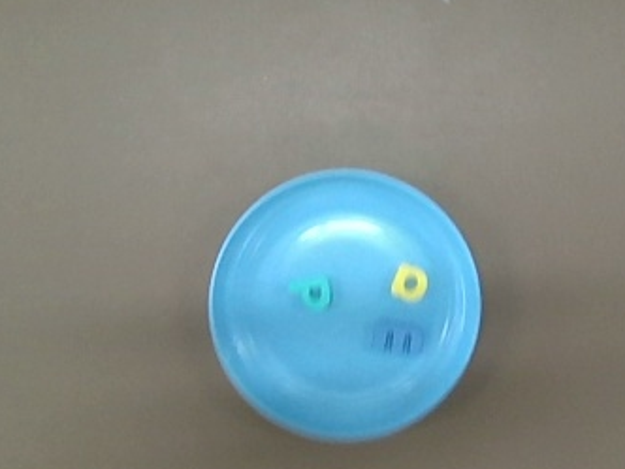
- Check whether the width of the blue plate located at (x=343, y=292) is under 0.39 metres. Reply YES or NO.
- YES
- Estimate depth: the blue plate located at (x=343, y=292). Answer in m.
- About 0.548 metres from the camera.
